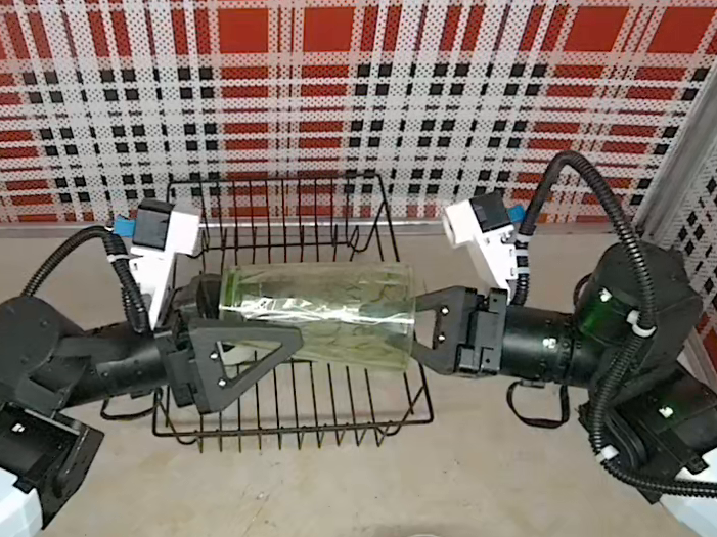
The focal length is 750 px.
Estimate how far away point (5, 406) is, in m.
0.579
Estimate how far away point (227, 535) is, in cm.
90.9
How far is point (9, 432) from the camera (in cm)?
56.0
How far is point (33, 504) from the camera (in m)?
0.529
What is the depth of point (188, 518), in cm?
92.0
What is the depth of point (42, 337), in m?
0.502
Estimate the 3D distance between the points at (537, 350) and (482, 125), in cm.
67.7
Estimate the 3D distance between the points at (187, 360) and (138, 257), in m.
0.092
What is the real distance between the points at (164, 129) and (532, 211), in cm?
70.1
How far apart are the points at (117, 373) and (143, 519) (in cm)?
41.6
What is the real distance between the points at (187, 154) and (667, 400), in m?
0.834
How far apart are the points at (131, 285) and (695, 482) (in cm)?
40.7
